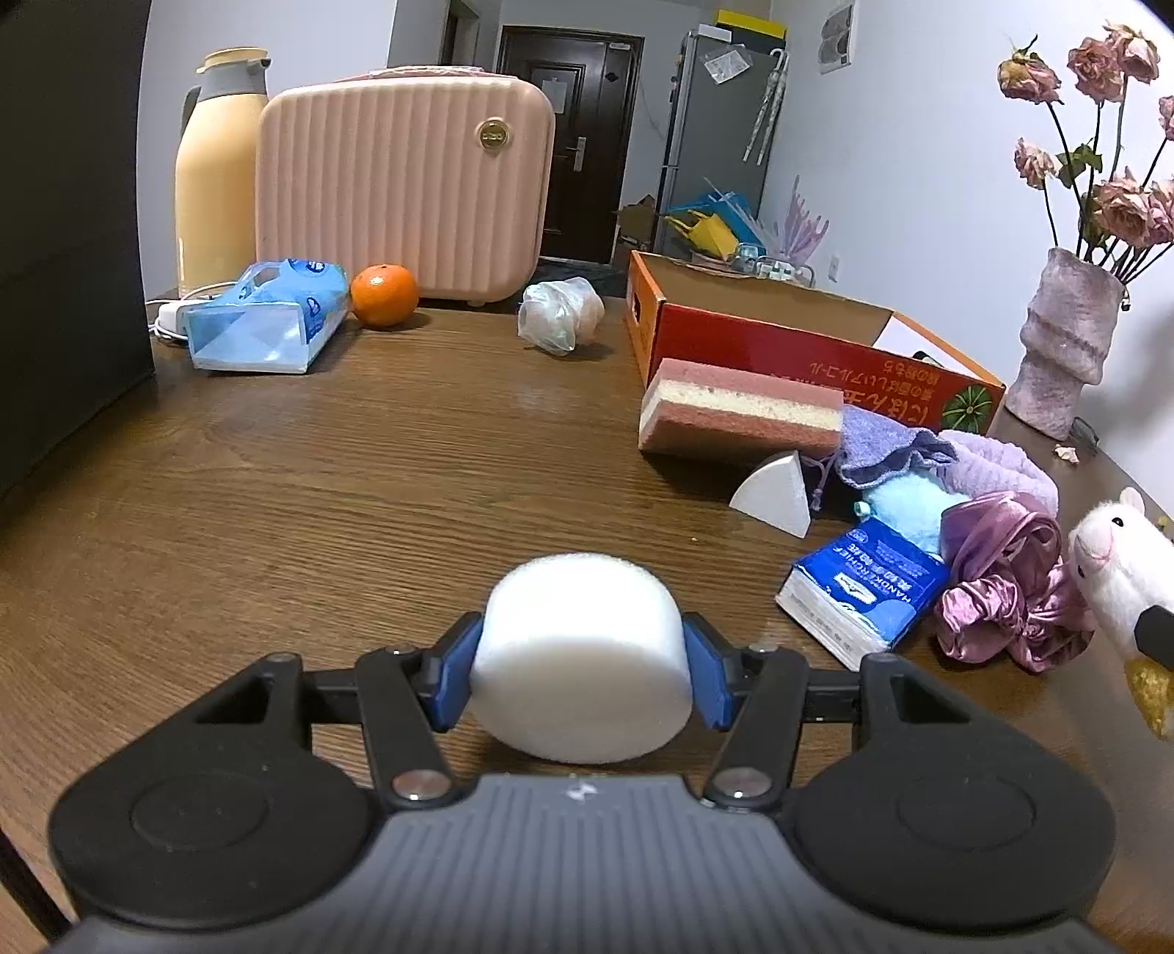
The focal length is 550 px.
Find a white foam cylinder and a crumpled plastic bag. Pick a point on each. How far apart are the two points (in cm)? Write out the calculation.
White foam cylinder: pixel (580, 650), depth ≈ 11.9 cm
Crumpled plastic bag: pixel (558, 316), depth ≈ 40.9 cm
Offset across the image ≈ 17.1 cm
Depth offset = 40.9 - 11.9 = 29.0 cm
Straight-line distance = sqrt(offset across the image^2 + depth offset^2) = sqrt(17.1^2 + 29.0^2) = 33.7 cm
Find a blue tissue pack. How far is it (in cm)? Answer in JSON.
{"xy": [265, 316], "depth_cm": 32.7}
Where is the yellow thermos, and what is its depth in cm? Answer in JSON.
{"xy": [217, 169], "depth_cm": 42.2}
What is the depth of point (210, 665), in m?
0.156
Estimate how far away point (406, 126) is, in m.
0.406
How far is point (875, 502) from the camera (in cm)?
26.2
